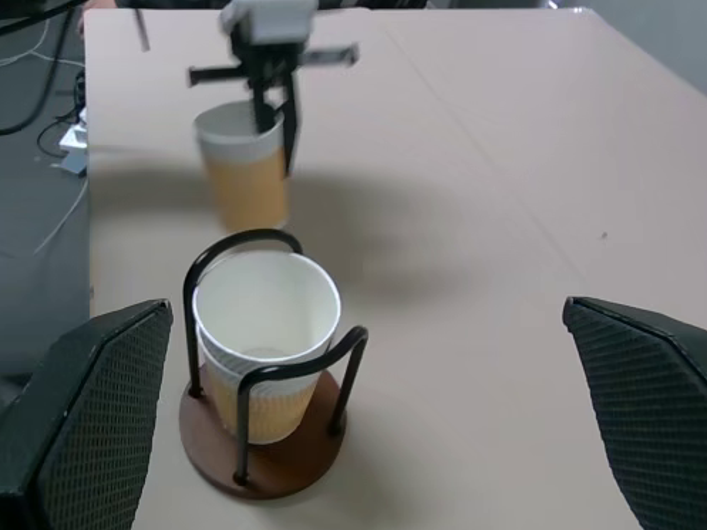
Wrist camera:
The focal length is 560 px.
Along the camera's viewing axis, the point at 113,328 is 8 centimeters out.
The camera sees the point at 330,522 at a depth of 31 centimeters.
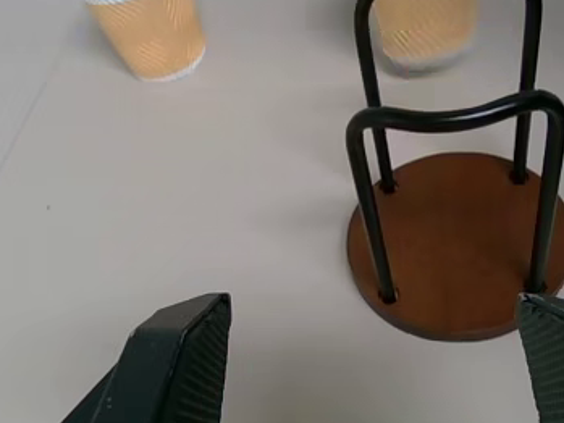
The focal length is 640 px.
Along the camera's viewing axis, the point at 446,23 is 35 centimeters out.
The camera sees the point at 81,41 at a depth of 49 centimeters.
